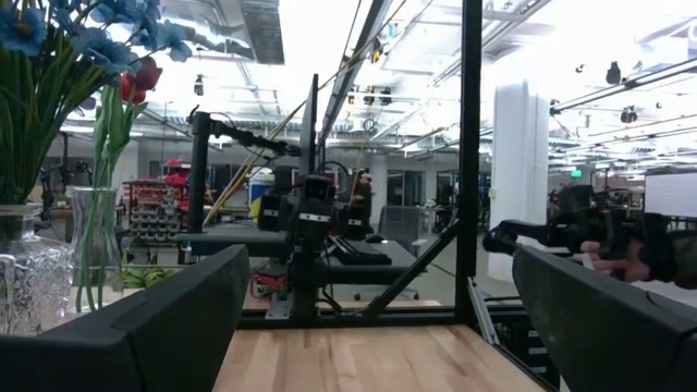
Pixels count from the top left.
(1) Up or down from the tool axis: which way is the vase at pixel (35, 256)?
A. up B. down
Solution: B
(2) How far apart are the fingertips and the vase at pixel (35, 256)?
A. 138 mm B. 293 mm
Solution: B
